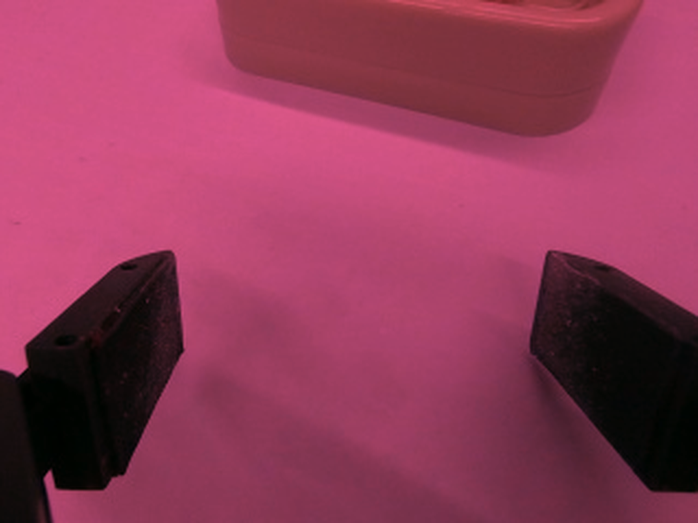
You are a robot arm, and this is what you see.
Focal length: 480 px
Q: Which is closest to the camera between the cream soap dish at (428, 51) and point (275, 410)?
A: Point (275, 410).
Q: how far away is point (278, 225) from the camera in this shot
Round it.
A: 5 in.
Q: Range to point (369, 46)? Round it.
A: 5 in.
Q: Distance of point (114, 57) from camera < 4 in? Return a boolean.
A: False
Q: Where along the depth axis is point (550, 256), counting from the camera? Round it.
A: 3 in.
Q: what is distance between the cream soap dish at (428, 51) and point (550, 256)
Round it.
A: 3 in.
